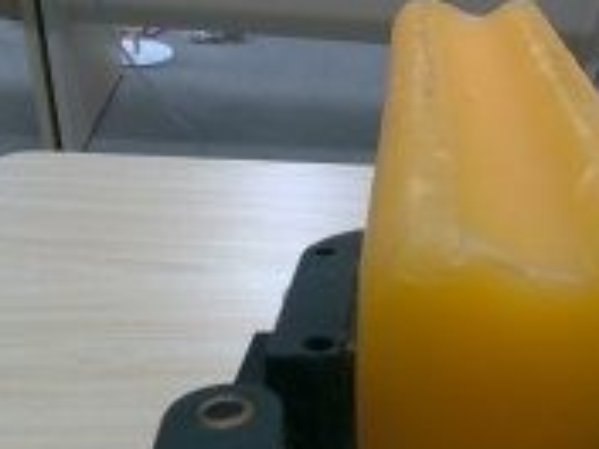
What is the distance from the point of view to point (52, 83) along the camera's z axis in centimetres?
155.4

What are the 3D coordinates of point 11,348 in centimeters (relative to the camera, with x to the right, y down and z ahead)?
(-11.1, 4.9, 31.1)

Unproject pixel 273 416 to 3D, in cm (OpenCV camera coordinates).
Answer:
(-0.2, 1.8, 7.1)

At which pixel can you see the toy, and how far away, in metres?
(515, 324), 0.061 metres

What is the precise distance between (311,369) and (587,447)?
1.11 inches

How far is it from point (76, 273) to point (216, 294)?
0.209ft

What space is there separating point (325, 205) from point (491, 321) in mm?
351

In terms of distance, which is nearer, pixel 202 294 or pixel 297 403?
pixel 297 403

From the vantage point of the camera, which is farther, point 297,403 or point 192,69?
point 192,69

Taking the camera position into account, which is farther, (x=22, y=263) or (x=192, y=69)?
(x=192, y=69)

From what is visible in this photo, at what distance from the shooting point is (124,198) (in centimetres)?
40.9

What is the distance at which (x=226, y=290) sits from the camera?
34.5 cm

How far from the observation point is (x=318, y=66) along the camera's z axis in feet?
7.429

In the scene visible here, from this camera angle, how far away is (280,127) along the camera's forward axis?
1.903m

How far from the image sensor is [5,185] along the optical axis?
41.4cm

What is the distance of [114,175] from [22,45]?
1.959m

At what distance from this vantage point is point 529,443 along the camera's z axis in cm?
6.6

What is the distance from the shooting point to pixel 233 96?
2.035 m
